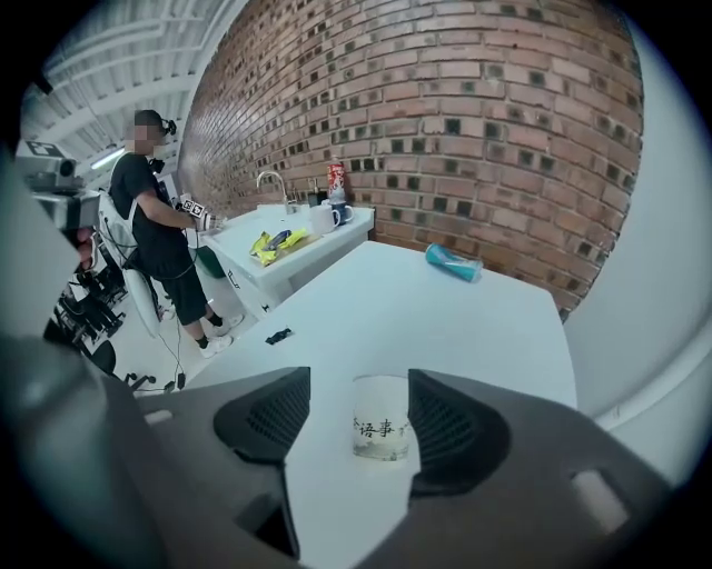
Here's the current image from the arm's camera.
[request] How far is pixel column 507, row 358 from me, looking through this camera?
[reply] 21.4 centimetres
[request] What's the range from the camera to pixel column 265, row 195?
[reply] 103.3 centimetres
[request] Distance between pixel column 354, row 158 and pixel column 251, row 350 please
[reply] 70.2 centimetres
